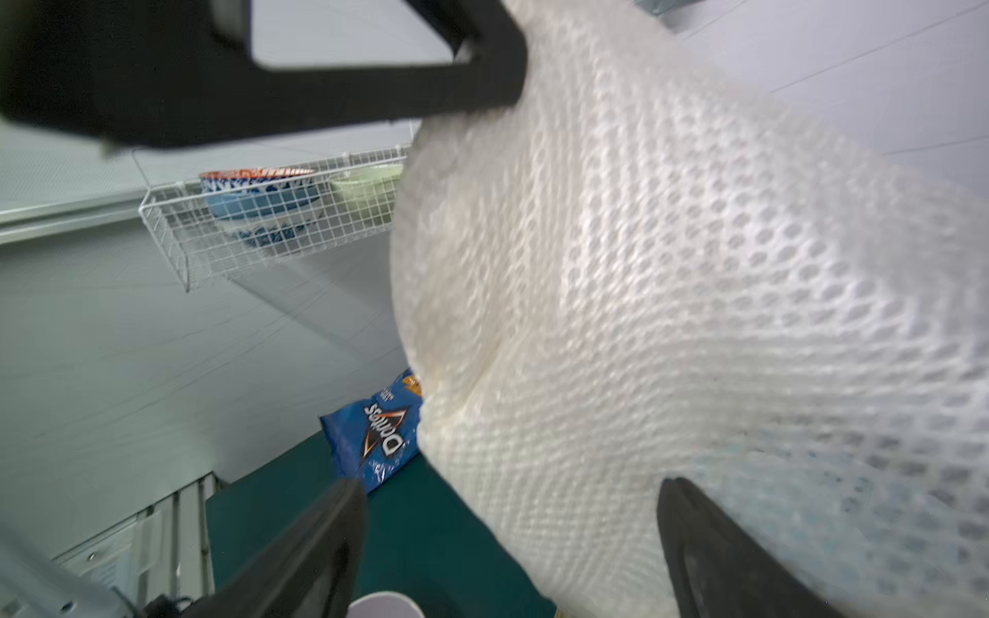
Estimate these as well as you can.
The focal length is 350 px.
Prompt: How far in front of the tool tip does the bag at (668, 294) sit along the gripper's axis, ignoring sideways offset? A rough figure will do.
Response: 2cm

Prompt: Relative to the claw's center line in the wrist camera, how far up or down is the bag at (668, 294)? A rough figure will do.
Response: 5cm up

Prompt: To grab the bag at (668, 294), do I steer left or right?
Response: right

